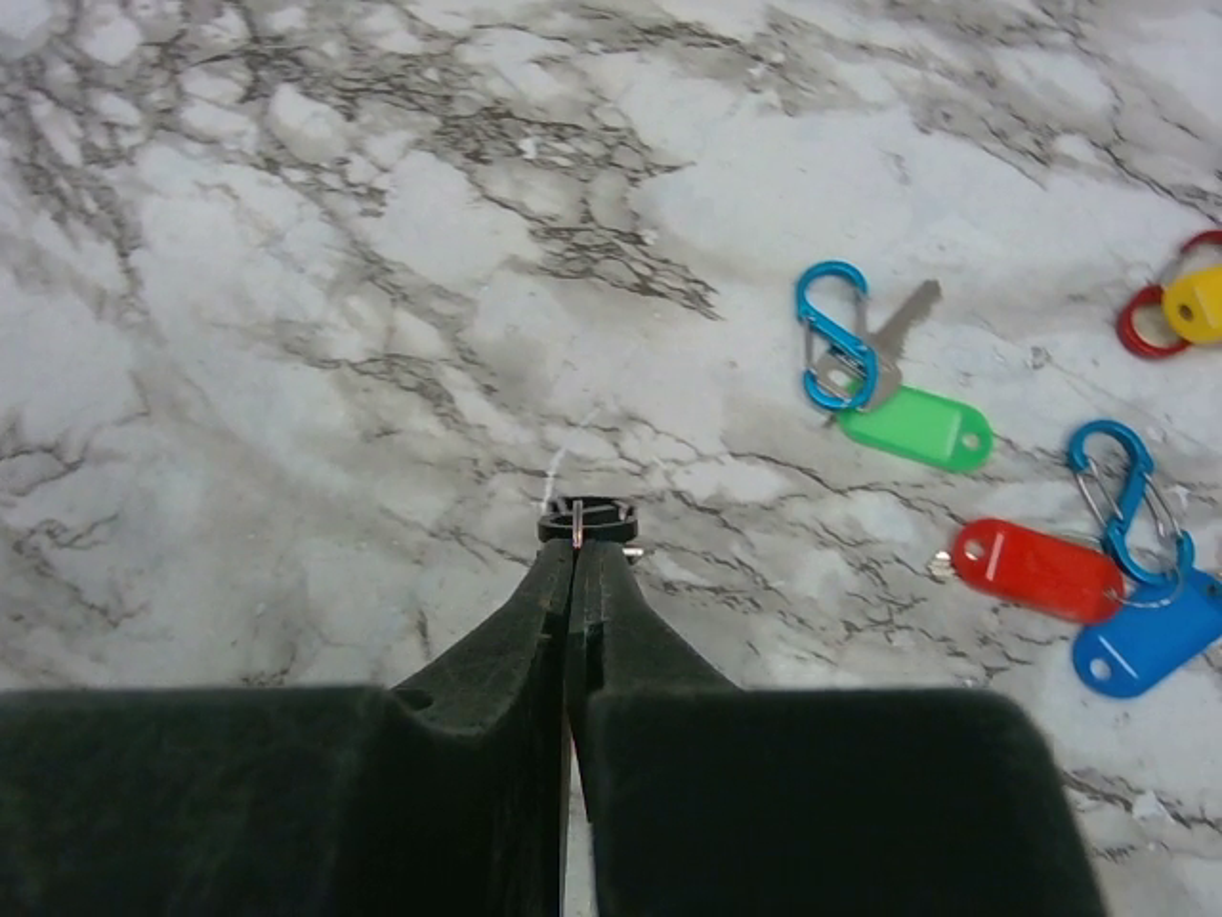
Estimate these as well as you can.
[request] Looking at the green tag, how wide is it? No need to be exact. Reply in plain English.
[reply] Width-wise, the green tag comes in at 2cm.
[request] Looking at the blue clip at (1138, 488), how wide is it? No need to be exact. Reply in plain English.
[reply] Width-wise, the blue clip at (1138, 488) comes in at 2cm.
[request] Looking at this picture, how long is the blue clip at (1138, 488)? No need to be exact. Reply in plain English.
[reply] The physical length of the blue clip at (1138, 488) comes to roughly 5cm.
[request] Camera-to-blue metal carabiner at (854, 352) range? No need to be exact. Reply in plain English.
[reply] The range from the camera to the blue metal carabiner at (854, 352) is 23cm.
